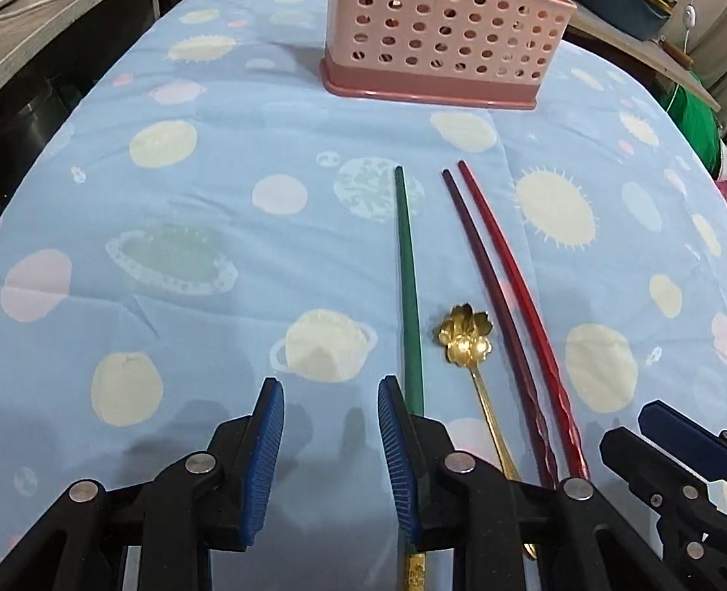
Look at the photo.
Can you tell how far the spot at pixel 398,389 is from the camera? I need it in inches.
4.6 in
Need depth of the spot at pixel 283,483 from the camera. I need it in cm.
13.9 cm
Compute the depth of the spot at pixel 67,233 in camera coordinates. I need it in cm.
17.4 cm
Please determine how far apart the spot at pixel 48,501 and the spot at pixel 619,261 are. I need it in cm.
34.0 cm
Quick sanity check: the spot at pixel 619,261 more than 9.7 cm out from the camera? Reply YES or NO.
YES
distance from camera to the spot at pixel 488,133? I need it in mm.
264 mm
